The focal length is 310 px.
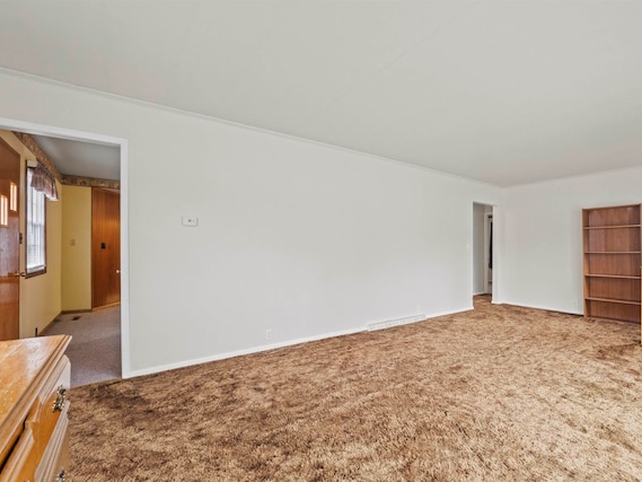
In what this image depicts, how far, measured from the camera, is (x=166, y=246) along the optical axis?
123 inches

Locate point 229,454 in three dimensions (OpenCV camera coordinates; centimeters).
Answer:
(-53, 125, 185)

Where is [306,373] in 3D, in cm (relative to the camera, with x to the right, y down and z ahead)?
(-13, 126, 297)

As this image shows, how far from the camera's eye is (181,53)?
7.34ft

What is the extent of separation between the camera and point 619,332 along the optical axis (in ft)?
13.7

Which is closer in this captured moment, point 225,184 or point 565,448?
point 565,448

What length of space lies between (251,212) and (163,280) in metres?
1.13

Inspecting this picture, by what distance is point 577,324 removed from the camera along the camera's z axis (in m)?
4.64

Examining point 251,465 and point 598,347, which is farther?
point 598,347

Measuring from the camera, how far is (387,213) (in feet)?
15.6

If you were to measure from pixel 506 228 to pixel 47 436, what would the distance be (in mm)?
7427

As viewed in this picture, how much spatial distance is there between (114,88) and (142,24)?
3.40 ft

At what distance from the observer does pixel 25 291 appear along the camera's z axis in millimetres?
3867

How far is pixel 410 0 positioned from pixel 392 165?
126 inches

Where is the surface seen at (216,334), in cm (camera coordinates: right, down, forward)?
(-110, 99, 335)

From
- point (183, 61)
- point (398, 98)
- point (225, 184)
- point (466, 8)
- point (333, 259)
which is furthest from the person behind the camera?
point (333, 259)

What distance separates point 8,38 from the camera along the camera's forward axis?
2.14 m

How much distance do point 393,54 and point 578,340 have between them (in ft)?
13.7

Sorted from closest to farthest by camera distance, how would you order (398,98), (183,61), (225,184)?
(183,61) → (398,98) → (225,184)

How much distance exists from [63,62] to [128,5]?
987 mm

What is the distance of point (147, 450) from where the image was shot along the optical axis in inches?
75.4

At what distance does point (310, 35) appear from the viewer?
201 centimetres

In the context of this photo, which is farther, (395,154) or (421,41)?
(395,154)
